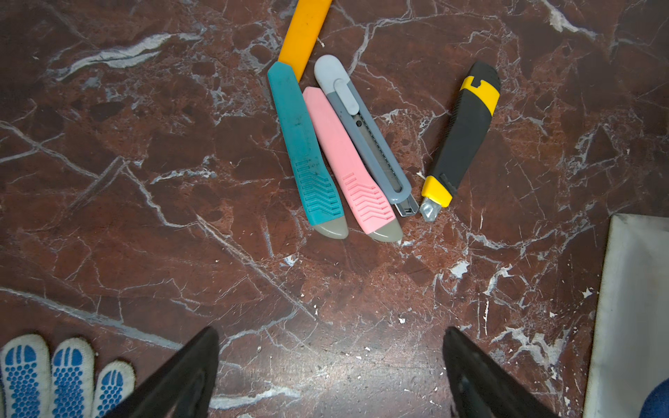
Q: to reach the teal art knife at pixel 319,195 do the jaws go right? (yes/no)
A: No.
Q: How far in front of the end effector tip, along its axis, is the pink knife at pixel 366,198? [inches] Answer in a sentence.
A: Measured along the approach axis, the fingertips are short of the pink knife at pixel 366,198 by 5.3 in.
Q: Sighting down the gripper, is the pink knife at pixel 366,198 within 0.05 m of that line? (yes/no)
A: Yes.
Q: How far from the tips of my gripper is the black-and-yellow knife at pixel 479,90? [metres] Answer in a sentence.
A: The gap from the gripper tips to the black-and-yellow knife at pixel 479,90 is around 0.256 m.
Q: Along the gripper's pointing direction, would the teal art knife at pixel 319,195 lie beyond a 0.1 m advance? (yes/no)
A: Yes.
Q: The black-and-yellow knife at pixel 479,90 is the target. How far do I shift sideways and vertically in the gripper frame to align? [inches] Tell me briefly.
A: Move 5.7 in right and 3.2 in up.
